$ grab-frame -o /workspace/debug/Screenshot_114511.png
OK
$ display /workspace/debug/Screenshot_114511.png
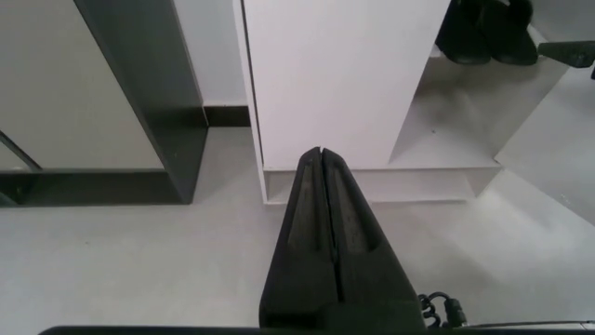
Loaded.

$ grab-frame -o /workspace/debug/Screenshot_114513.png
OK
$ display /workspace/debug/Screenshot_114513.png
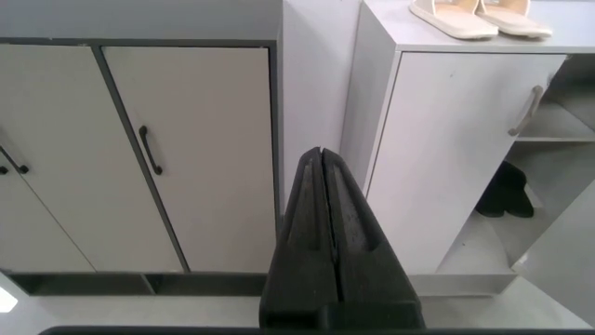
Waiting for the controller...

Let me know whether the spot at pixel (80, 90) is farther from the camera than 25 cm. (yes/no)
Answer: yes
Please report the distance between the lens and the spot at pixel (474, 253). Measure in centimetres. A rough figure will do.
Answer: about 86 cm
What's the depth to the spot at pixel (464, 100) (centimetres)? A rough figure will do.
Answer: about 49 cm
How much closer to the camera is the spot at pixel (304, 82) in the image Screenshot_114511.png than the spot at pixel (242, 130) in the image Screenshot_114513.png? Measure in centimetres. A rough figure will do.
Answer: 8 cm
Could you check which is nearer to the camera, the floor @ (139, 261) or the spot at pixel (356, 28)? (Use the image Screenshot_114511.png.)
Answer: the spot at pixel (356, 28)
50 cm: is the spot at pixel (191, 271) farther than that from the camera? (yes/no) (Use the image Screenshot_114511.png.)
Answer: yes
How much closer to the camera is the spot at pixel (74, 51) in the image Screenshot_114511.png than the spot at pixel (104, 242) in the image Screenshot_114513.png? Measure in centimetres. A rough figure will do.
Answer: 31 cm
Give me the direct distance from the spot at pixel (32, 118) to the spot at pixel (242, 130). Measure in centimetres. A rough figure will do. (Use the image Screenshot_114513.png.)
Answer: about 34 cm
